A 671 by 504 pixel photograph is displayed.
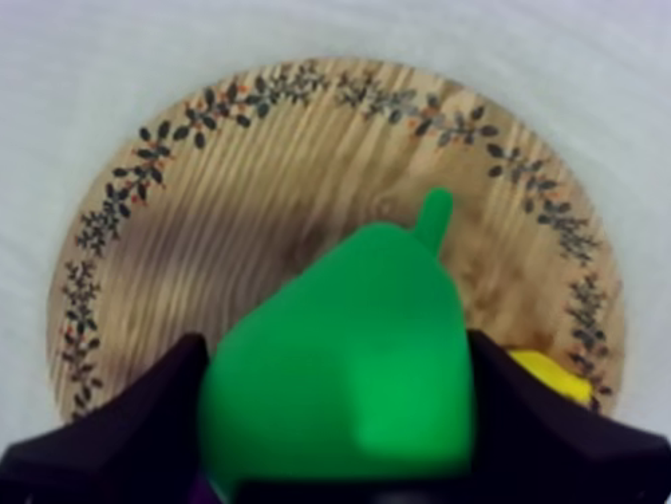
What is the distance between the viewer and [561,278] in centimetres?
26.2

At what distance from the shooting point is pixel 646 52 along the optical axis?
0.253 metres

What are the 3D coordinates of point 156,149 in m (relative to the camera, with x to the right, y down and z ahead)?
(-0.093, -0.053, 0.254)

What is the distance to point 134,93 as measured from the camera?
0.864ft

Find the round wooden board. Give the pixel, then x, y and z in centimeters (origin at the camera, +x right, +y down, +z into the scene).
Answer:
(248, 201), at (-4.5, -2.6, 26.3)

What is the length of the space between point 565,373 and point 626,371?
2.03 inches

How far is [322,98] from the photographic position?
25.4 cm

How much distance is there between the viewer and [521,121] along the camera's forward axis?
25.2 centimetres

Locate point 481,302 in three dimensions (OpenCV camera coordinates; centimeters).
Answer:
(7.8, 2.7, 26.9)

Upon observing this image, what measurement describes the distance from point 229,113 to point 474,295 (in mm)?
159

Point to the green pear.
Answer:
[356, 363]

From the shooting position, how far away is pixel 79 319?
10.33 inches

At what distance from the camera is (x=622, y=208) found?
0.861 ft

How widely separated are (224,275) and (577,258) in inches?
7.49

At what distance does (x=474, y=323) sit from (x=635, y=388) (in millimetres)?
118

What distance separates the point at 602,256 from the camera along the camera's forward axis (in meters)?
0.258
